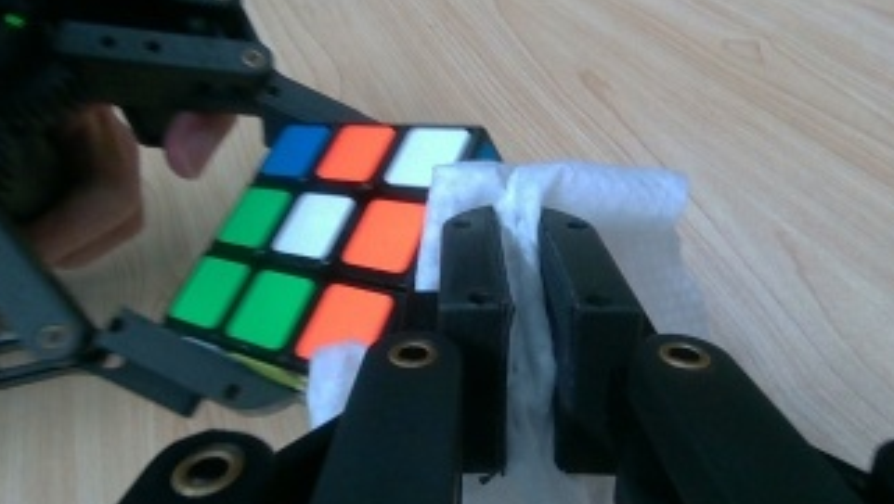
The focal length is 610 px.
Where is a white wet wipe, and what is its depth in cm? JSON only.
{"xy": [625, 199], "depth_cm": 12.1}
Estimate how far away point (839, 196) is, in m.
0.21
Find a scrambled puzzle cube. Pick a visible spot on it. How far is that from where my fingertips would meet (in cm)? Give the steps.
Where the fingertips would meet: at (500, 268), depth ≈ 11.2 cm
Scrambled puzzle cube: at (330, 240), depth ≈ 11.8 cm
Ahead = object depth − fingertip depth = 11.8 − 11.2 = 0.6 cm
Right of the fingertips ≈ -3.3 cm
Down from the fingertips ≈ -0.5 cm
Distance = √(ahead² + right² + down²) = √(0.6² + (-3.3)² + (-0.5)²) = 3.4 cm
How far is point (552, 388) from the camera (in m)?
0.09
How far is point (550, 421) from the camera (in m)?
0.09
